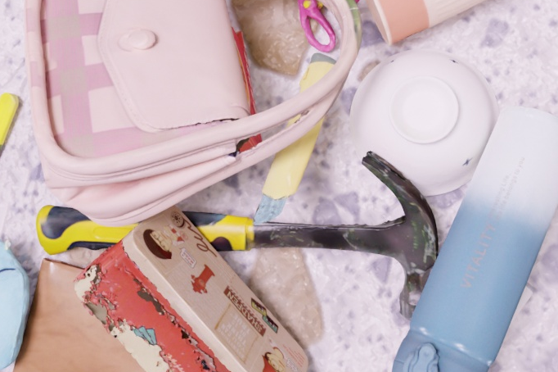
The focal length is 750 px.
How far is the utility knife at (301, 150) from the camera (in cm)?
56.3
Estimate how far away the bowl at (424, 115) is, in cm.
56.8
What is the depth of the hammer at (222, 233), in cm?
58.7
